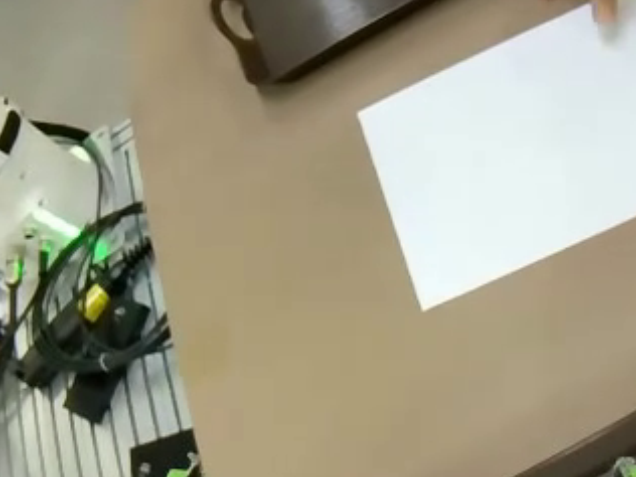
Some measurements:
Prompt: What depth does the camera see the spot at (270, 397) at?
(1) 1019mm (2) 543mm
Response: 2

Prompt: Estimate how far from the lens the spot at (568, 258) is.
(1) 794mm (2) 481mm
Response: 2

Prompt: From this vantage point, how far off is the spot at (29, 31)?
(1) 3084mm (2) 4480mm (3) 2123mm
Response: 1

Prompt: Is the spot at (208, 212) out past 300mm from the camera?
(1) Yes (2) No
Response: 1

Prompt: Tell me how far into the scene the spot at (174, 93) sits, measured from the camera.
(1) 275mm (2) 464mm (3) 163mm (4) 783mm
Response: 4

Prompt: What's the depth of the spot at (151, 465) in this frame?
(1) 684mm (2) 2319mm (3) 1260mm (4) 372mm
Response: 1

